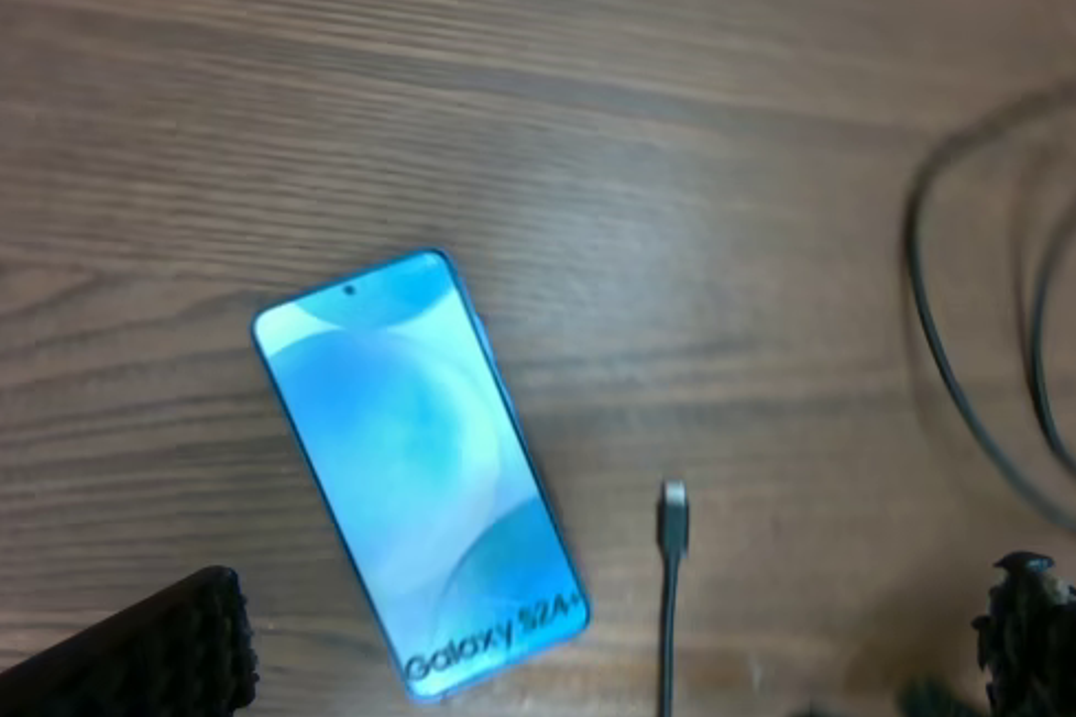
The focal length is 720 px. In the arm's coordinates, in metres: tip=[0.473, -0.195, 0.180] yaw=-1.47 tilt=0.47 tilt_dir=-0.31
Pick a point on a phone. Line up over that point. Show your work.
Phone: pixel (375, 348)
Where the gripper would land: (503, 436)
Error right in the picture ≈ -0.046 m
Error up in the picture ≈ 0.032 m
Picture right, in the arm's axes = (cos(yaw), sin(yaw)) = (cos(-1.47), sin(-1.47)) = (0.101, -0.995)
Picture up, in the arm's axes = (-sin(yaw), cos(yaw)) = (0.995, 0.101)
Move = error right × picture right + error up × picture up = -0.046 × (0.101, -0.995) + 0.032 × (0.995, 0.101) = (0.027, 0.049) m
Goal = tip + move = (0.473, -0.195) + (0.027, 0.049) = (0.500, -0.146) m
Length of the move = √(0.027² + 0.049²) = 0.056 m
Already lined up (within 0.02 m)? 0.056 ≥ 0.02, so no
